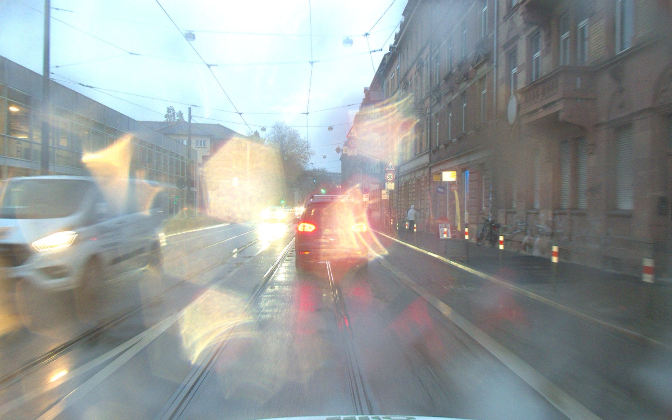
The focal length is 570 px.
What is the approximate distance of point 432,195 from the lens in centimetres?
3489

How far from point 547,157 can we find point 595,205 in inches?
120

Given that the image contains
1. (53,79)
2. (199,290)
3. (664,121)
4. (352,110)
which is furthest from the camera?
(352,110)

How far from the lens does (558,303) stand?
9941 mm

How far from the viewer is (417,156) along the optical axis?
35034 millimetres

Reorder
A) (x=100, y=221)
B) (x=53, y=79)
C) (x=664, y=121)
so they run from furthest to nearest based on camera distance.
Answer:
(x=53, y=79), (x=664, y=121), (x=100, y=221)

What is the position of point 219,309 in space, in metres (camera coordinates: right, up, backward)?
(-1.82, -1.46, -8.43)

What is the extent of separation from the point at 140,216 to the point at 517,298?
24.2ft

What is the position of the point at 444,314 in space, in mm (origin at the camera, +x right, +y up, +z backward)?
(1531, -1527, -8425)

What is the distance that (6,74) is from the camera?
23.2 m

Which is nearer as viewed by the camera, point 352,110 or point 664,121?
point 664,121

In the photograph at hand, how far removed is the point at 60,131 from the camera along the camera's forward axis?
28.0 metres

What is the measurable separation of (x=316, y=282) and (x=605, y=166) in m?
7.66

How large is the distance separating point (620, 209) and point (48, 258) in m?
12.3

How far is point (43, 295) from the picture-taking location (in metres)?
8.40

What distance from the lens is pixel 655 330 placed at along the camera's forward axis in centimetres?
717

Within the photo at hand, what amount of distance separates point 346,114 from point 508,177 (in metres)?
15.7

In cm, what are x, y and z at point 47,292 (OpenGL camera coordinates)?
(-451, -126, -868)

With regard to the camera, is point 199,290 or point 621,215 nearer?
point 199,290

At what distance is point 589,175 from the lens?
14856 millimetres

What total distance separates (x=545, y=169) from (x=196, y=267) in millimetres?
10971

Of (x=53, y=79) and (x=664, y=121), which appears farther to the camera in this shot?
(x=53, y=79)

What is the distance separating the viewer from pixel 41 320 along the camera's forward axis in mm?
8530
